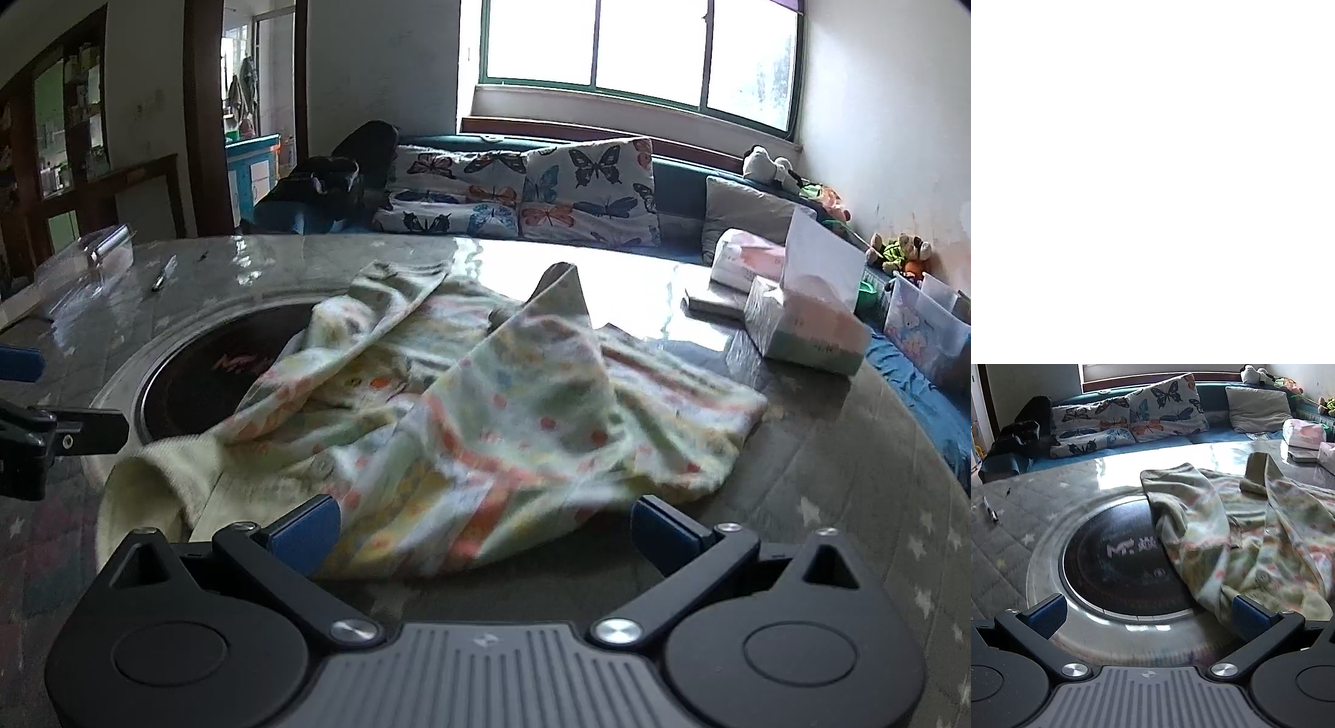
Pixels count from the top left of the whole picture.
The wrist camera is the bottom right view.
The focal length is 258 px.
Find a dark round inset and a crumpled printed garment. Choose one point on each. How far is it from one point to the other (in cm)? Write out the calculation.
Dark round inset: pixel (1114, 561), depth ≈ 30.9 cm
Crumpled printed garment: pixel (1248, 530), depth ≈ 32.7 cm
Gap across the image ≈ 18.0 cm
Depth gap = 32.7 − 30.9 = 1.8 cm
Distance = √(gap across the image² + depth gap²) = √(18.0² + 1.8²) = 18.1 cm
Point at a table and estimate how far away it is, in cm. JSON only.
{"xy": [986, 540], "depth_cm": 36.6}
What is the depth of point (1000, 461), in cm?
124.2
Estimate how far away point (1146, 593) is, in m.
0.263
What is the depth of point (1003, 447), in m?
1.281
